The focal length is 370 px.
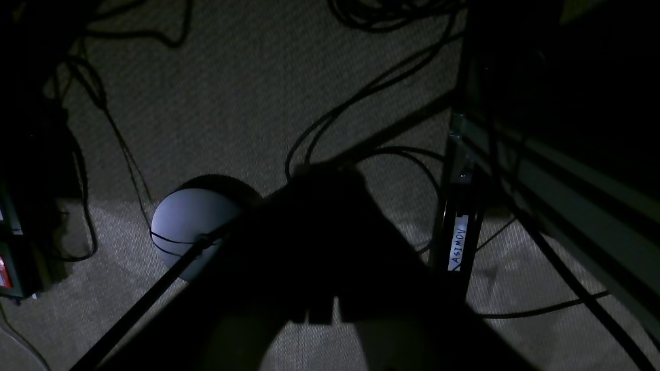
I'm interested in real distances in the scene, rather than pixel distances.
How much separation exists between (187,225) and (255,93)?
317 millimetres

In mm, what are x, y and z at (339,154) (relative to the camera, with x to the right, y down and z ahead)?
(17, -58, 708)

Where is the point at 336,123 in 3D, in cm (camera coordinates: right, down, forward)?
(1.2, -11.3, 69.0)

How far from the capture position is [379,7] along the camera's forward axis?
2.035 ft

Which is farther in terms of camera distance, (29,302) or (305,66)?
(29,302)

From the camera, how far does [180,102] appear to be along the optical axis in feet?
2.323

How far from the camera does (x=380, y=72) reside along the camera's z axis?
652 millimetres

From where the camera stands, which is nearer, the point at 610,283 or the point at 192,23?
the point at 610,283

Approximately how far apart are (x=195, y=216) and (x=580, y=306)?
2.784 ft

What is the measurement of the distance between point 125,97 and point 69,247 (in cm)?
41.2

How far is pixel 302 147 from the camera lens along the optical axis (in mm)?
712

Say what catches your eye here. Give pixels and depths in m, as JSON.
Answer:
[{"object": "black box", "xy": [0, 270], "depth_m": 0.730}]

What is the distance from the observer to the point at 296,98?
2.235ft

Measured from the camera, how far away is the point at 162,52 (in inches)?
26.78

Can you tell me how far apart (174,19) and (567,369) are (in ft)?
3.667

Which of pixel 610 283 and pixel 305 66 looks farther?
pixel 305 66

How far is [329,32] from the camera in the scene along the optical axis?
63.9 centimetres

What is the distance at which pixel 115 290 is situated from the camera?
88.7 centimetres
